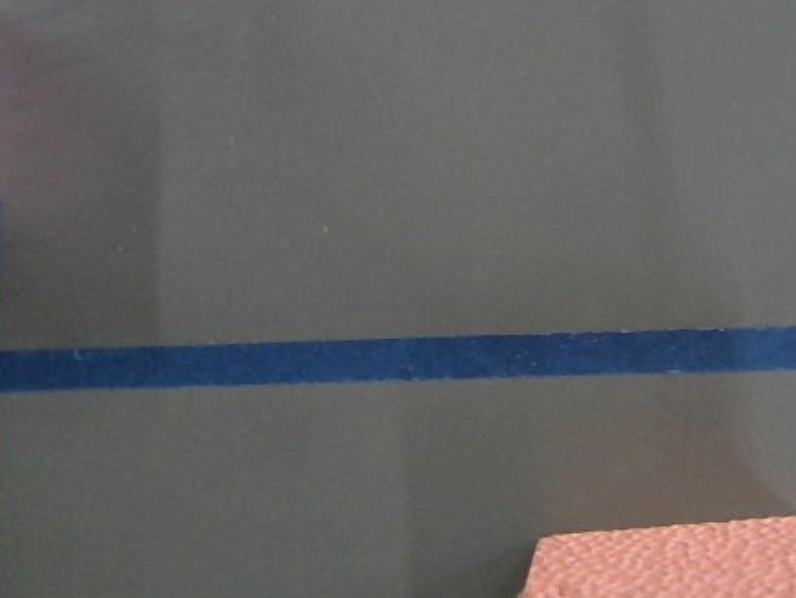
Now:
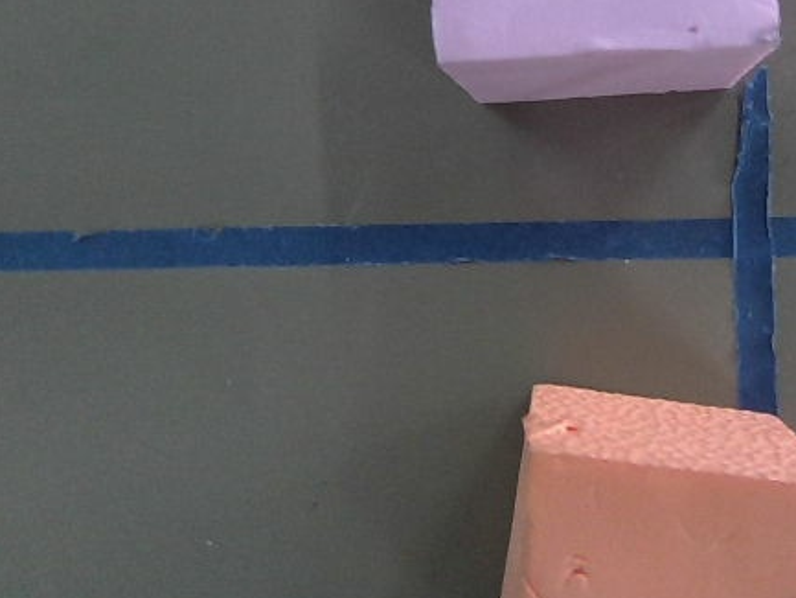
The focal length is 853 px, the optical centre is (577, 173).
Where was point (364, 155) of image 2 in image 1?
out of view
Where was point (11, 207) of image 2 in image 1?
out of view
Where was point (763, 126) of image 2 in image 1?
out of view
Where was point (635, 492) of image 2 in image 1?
out of view
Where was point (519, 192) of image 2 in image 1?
out of view
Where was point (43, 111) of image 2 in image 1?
out of view
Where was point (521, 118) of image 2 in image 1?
out of view
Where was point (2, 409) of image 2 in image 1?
out of view
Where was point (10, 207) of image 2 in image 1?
out of view
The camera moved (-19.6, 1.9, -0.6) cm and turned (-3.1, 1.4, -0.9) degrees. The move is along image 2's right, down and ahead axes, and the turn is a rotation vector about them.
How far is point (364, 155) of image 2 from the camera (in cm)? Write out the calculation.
Same point in image 1: out of view, so can't triangulate
Estimated depth ~ 21.3 cm
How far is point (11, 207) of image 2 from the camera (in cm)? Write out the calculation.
Same point in image 1: out of view, so can't triangulate
Estimated depth ~ 21.4 cm
